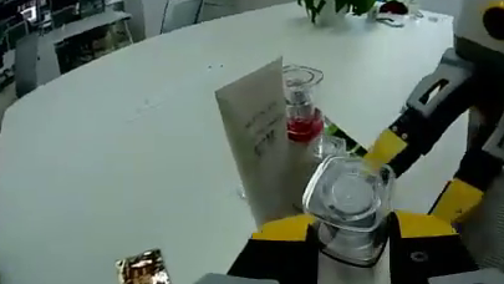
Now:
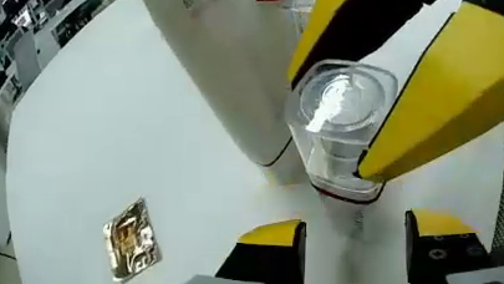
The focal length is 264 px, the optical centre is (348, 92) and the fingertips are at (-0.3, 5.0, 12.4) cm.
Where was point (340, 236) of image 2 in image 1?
out of view
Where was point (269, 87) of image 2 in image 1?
[288, 198]
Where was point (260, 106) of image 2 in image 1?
[280, 210]
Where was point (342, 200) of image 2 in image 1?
[346, 264]
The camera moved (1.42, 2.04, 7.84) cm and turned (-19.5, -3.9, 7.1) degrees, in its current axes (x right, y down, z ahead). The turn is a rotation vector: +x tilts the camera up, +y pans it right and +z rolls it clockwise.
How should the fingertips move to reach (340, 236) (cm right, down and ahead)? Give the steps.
In image 1: out of view, so can't triangulate
Depth by eye ≈ 15.2 cm
Right of the camera ≈ -0.5 cm
Down from the camera ≈ 9.2 cm
From the fingertips = (right, down, depth) − fingertips = (-0.5, 9.2, 15.2) − (-0.3, 5.0, 12.4) = (-0.2, 4.2, 2.8) cm
Is that point where the fingertips would close? no
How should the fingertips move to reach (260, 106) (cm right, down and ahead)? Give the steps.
In image 1: (280, 210)
Lens distortion: large, but it has little effect on this depth
Without the rotation = (280, 210) rotated by (19.5, 3.9, -7.1) degrees = (312, 118)
Parallax in x = 312 − 260 = 52 px
Pixels from centre = 312 − 348 = -36 px
Depth = (focal length × move right − pixels from centre × move ahead) / parallax = (264 × 1.42 − (-36) × 7.84) / 52 = (374.88 − (-282.24)) / 52 = 657.12 / 52 = 12.6 cm
Right of the camera ≈ -4.4 cm
Down from the camera ≈ 0.7 cm
From the fingertips = (right, down, depth) − fingertips = (-4.4, 0.7, 12.6) − (-0.3, 5.0, 12.4) = (-4.1, -4.3, 0.2) cm
Is that point where the fingertips would close? no
